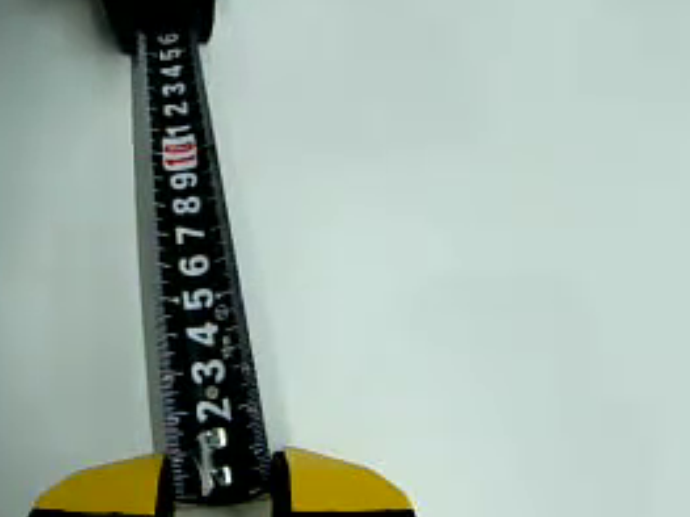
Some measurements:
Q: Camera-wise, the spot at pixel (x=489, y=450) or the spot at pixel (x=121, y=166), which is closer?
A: the spot at pixel (x=489, y=450)
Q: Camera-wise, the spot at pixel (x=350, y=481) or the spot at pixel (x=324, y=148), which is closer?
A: the spot at pixel (x=350, y=481)
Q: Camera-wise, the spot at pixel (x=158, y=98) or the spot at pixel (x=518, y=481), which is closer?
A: the spot at pixel (x=518, y=481)
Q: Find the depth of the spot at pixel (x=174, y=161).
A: approx. 167 millimetres
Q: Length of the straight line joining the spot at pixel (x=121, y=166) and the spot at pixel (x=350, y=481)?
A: approx. 131 millimetres
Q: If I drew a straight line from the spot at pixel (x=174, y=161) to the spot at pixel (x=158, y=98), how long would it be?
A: approx. 30 millimetres
